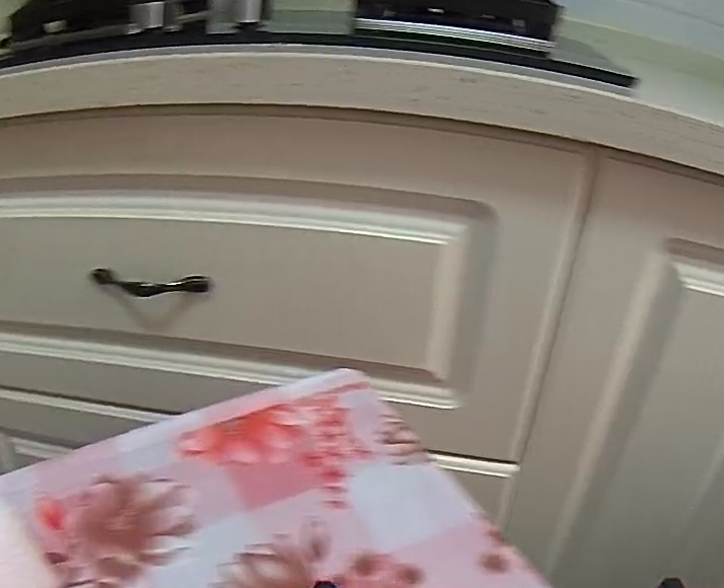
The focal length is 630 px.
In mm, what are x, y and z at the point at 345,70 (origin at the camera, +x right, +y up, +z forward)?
(-18, 158, 423)

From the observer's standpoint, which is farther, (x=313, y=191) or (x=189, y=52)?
(x=313, y=191)

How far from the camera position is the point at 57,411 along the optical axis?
0.683 metres

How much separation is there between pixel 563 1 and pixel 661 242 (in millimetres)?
608

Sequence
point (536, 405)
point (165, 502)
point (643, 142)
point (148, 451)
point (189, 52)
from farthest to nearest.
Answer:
point (536, 405) > point (189, 52) > point (643, 142) > point (148, 451) > point (165, 502)

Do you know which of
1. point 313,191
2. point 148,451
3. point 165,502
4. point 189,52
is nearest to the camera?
point 165,502

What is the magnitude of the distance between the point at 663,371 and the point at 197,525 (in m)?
0.414

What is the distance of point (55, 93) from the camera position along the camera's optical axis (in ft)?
1.540

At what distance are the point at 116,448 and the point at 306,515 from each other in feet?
0.436

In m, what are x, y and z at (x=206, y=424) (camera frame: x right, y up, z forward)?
(-0.099, -0.076, 0.378)

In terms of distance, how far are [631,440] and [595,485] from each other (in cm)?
6.9

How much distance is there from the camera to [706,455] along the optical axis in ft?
1.767

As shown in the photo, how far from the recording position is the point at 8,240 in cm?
58.2

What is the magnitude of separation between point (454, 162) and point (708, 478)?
1.346ft

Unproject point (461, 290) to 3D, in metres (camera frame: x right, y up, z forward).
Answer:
(0.082, 0.003, 0.516)

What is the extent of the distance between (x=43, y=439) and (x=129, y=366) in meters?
0.217

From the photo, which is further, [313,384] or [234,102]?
[234,102]

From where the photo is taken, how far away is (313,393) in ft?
1.332

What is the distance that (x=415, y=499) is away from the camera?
326 millimetres

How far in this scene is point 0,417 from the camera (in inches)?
28.13

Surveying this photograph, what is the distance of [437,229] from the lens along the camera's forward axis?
0.496m

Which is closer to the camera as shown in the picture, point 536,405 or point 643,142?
point 643,142

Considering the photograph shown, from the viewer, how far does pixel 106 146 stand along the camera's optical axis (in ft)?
1.670
